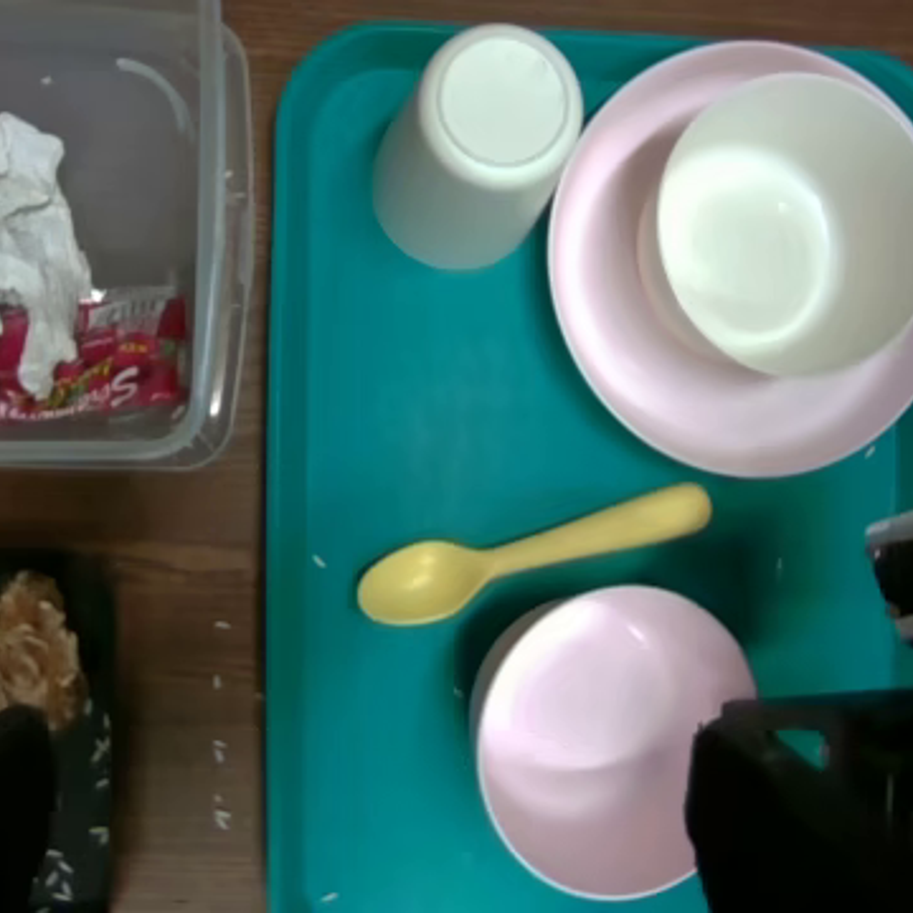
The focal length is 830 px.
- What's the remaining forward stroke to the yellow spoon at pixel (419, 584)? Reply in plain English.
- Moving straight along its axis, the tool tip reaches the level of the yellow spoon after 21.9 centimeters.
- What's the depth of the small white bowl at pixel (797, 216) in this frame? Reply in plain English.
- In camera coordinates, the small white bowl at pixel (797, 216) has a depth of 37.2 centimeters.
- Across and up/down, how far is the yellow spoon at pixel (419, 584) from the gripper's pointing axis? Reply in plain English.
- In the end effector's frame, pointing the fingers straight at the yellow spoon at pixel (419, 584) calls for a shift of 1.8 centimeters right and 12.9 centimeters down.
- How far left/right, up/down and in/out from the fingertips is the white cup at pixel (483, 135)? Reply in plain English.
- The displacement from the fingertips to the white cup at pixel (483, 135) in the end-effector frame is 3.6 centimeters right, 4.9 centimeters up and 22.3 centimeters forward.
